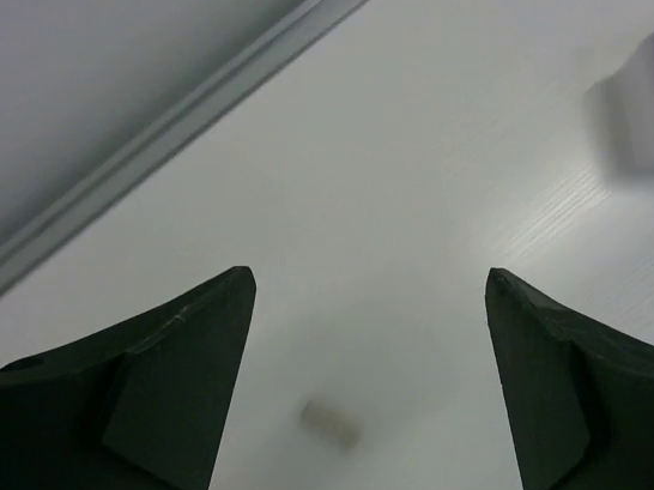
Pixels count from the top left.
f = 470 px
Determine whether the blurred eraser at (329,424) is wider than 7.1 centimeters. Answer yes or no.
No.
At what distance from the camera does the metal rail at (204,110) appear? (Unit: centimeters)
47.2 centimeters.
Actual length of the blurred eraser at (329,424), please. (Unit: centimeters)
5.8 centimeters.
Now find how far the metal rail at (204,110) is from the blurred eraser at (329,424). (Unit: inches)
12.9 inches.
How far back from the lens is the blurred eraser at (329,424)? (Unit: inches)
16.1 inches.
